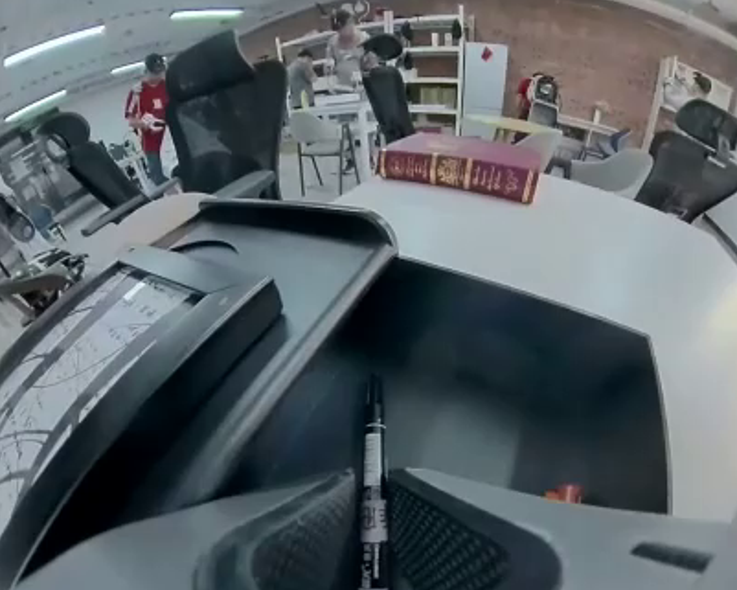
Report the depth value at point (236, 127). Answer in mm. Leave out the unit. 770
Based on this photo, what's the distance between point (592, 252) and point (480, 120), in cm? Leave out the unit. 170.9
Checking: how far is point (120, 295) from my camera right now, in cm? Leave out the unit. 9.2
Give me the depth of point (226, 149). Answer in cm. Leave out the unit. 81.0
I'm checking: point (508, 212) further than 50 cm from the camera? Nope.
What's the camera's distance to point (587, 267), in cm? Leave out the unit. 22.4
